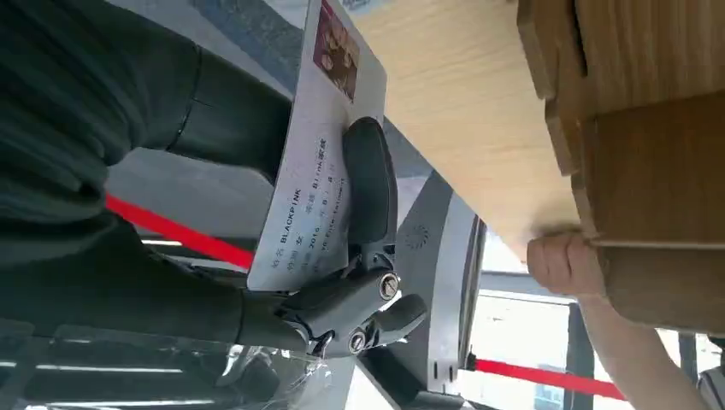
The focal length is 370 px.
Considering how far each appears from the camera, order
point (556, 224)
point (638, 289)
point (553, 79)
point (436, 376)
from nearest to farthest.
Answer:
point (553, 79)
point (638, 289)
point (556, 224)
point (436, 376)

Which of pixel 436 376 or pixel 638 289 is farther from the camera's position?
pixel 436 376

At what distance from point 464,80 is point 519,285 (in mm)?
3347

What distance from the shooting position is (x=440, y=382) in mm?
1134

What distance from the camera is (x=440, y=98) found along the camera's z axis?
0.837ft

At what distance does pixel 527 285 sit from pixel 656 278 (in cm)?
340.2

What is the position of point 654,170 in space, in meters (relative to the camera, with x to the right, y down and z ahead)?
(0.095, -0.012, 0.120)

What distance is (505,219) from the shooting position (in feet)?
1.349

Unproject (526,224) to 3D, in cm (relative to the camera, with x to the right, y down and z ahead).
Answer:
(18.1, 1.8, 41.0)

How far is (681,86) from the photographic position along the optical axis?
0.398ft

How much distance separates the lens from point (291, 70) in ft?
4.898

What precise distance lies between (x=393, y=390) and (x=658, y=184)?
3.286 feet

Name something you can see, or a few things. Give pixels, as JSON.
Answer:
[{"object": "white printed card", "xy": [310, 171]}]

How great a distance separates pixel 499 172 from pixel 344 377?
2.929 m

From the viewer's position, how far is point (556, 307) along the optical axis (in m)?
3.168

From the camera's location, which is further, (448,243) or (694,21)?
(448,243)

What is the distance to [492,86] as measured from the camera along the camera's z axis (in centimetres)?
23.2

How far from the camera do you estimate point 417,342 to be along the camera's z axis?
1138 mm
